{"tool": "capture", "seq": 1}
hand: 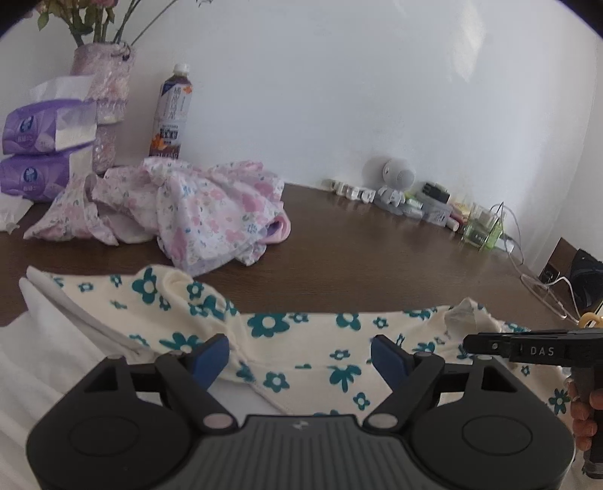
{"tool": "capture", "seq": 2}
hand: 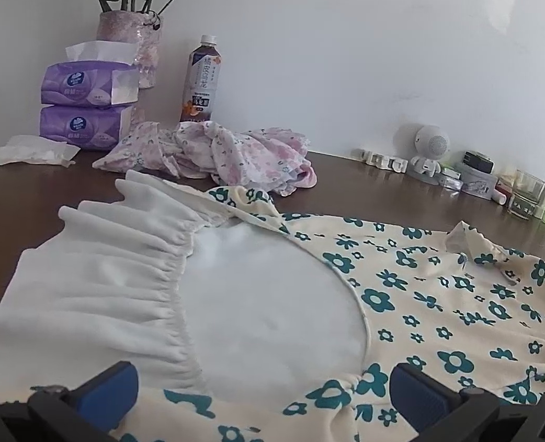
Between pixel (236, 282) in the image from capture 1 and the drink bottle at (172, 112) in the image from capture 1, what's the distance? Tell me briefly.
They're about 0.370 meters apart.
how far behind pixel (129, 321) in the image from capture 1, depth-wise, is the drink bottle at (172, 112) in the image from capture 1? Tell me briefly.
Looks like 0.251 meters.
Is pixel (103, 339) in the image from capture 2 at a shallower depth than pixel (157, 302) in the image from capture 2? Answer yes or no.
yes
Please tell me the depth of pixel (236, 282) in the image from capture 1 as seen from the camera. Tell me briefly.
Pixel (236, 282) in the image from capture 1 sits about 0.250 meters away.
